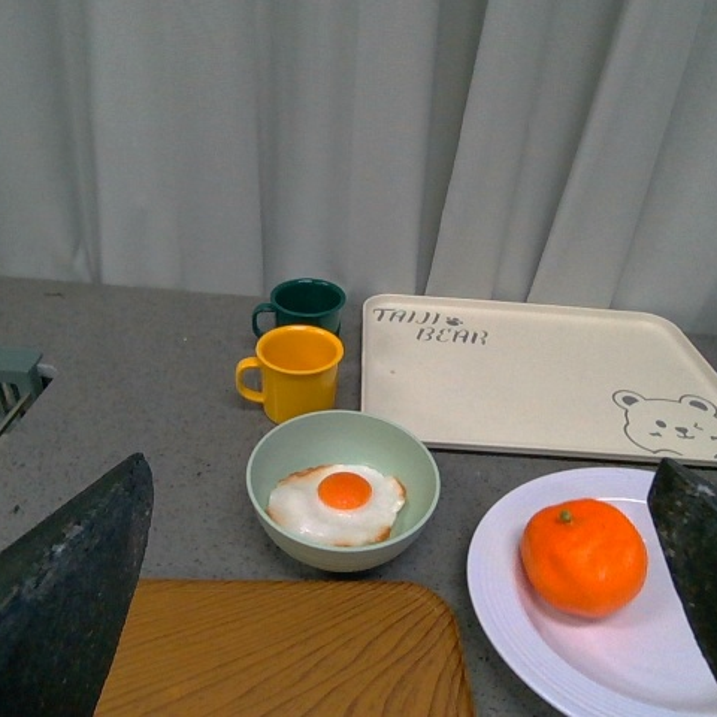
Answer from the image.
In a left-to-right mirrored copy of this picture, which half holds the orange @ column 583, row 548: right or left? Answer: left
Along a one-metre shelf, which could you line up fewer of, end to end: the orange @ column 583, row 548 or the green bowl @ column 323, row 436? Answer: the green bowl
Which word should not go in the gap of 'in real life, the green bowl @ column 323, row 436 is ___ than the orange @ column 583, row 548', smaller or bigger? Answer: smaller
